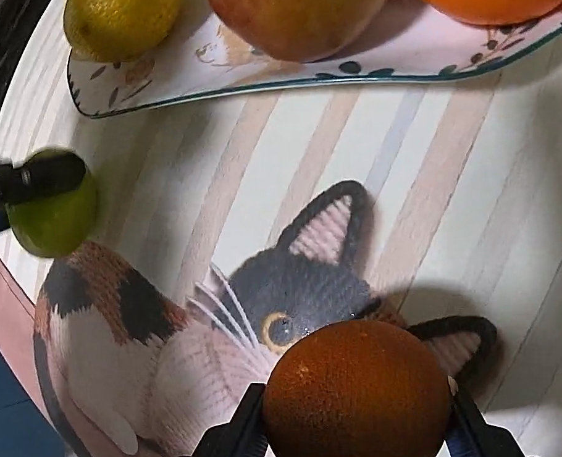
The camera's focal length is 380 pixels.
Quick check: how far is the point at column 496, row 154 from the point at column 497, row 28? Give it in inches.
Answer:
about 1.8 in
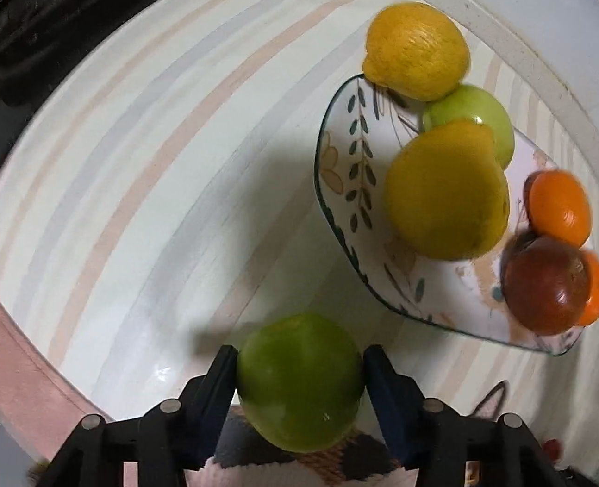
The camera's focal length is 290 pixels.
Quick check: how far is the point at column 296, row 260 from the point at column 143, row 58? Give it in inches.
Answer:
about 7.3 in
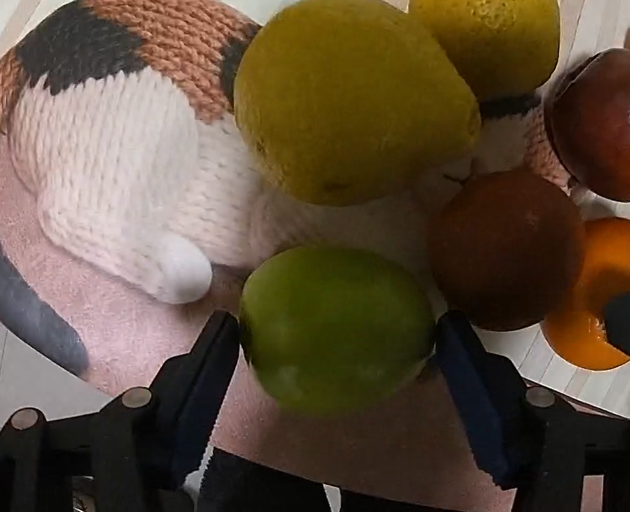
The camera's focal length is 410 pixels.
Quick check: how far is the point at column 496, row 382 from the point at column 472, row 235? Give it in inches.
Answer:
about 1.8 in
